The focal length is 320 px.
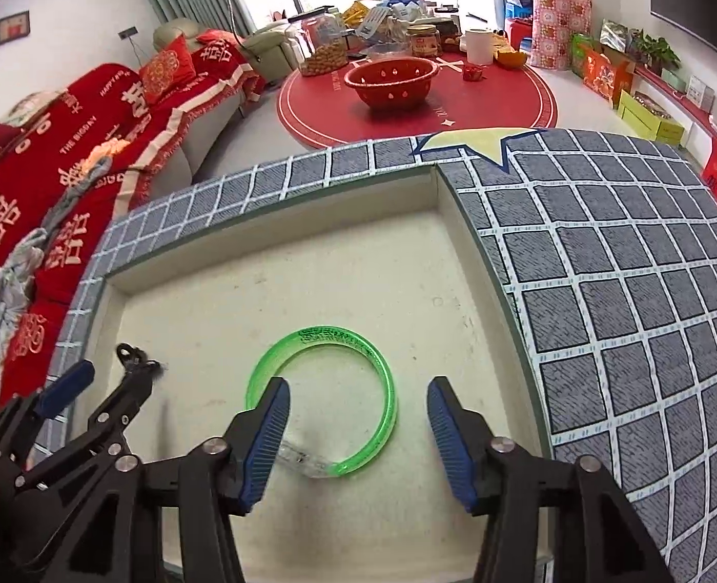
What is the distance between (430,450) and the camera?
0.13 metres

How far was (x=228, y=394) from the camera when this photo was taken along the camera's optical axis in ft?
0.54

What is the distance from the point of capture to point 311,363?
0.16 meters

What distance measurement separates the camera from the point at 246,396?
0.14 metres

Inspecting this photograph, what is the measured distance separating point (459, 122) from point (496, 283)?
17.99 inches

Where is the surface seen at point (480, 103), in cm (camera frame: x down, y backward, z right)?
(-36.1, -49.5, 23.3)

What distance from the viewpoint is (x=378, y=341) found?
0.533ft

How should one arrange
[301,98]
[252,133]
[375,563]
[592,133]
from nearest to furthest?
1. [375,563]
2. [592,133]
3. [301,98]
4. [252,133]

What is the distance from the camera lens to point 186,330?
0.20m

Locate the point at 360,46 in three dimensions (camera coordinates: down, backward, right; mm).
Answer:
(-787, -787, 8)

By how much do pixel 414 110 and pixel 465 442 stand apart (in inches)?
23.13

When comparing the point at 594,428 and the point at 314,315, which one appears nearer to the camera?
the point at 594,428

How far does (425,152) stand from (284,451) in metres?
0.24

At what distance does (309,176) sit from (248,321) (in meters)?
0.15

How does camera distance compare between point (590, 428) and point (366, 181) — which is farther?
point (366, 181)

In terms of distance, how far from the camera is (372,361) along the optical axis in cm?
15.1

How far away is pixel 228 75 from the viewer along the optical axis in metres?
1.40

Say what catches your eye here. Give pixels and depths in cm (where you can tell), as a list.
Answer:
- grey checked tabletop (622,289): 14.4 cm
- bangle (389,391)
- clip (132,353): 17.5 cm
